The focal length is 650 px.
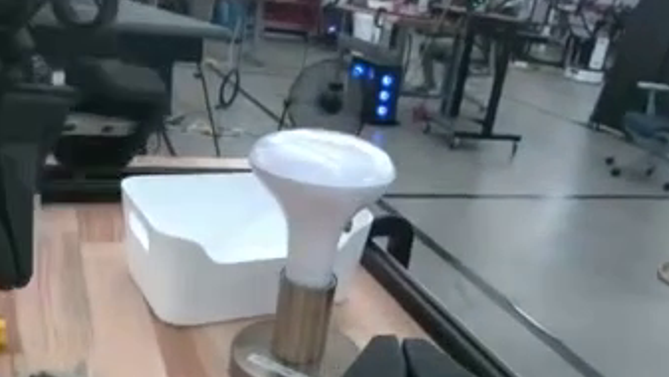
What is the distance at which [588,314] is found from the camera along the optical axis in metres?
2.62

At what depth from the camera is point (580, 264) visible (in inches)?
123.15

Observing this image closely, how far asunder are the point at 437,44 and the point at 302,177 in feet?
16.37

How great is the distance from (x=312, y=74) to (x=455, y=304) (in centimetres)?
272.9

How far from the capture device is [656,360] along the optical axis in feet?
7.68

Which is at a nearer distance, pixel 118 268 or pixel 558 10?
pixel 118 268

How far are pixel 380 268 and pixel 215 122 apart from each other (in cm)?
327.6

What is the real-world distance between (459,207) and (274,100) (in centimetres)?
166.8

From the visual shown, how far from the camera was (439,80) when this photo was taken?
5.34 meters

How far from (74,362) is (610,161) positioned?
16.551 feet

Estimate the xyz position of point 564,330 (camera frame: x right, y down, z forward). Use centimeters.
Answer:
(89.2, 55.1, 244.6)

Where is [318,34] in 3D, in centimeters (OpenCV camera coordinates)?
(-12.5, -121.2, 530.1)

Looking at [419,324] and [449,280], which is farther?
[449,280]

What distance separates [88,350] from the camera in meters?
0.46

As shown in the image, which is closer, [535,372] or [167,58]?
[167,58]

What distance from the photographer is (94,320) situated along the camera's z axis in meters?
0.49

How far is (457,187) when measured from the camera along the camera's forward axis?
12.845ft

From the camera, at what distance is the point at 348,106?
489.7 centimetres

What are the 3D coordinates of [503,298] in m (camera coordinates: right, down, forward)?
(0.698, 0.458, 2.633)

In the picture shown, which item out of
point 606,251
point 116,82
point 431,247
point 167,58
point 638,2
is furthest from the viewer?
point 638,2

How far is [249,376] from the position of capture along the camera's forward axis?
432 mm

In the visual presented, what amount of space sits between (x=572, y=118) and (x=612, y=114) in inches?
28.39

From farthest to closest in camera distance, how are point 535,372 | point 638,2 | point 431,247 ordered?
point 638,2, point 431,247, point 535,372
